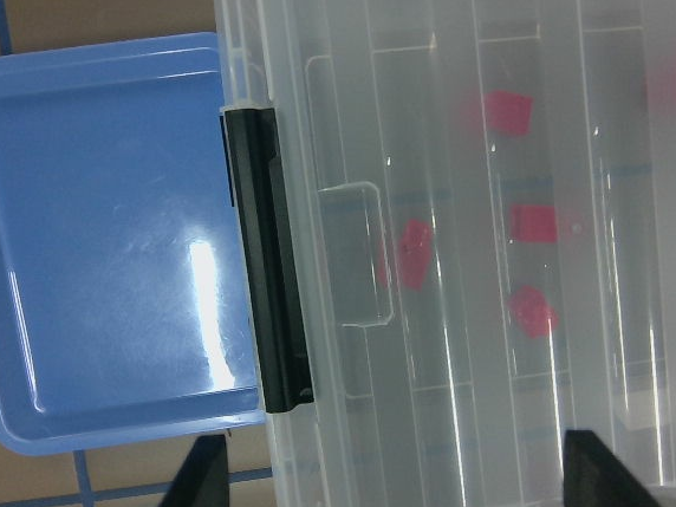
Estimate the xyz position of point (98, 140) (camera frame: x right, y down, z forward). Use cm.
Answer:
(-20.3, -9.6, 46.8)

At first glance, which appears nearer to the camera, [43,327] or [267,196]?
[267,196]

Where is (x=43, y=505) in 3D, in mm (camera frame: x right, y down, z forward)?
(-269, 230, 507)

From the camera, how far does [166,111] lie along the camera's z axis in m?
0.466

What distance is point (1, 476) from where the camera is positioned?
0.502 meters

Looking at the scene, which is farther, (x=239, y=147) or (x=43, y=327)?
(x=43, y=327)

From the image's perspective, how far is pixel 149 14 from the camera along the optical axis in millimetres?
459

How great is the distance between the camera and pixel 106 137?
1.535ft

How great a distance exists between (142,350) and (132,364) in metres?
0.016

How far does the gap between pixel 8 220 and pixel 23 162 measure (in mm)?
51

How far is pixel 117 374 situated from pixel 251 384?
0.118 meters

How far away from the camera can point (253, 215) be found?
307 millimetres

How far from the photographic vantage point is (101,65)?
0.443 meters

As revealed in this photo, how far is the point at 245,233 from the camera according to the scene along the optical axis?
309 millimetres

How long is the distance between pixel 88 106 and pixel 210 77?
0.107 meters

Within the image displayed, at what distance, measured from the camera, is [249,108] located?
11.87 inches

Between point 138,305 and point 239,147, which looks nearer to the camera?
point 239,147

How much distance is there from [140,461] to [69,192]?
0.248 meters

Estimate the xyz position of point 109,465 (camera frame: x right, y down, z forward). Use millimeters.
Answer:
(-207, 191, 502)

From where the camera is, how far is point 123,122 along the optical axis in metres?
0.467

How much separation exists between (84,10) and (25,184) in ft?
0.509
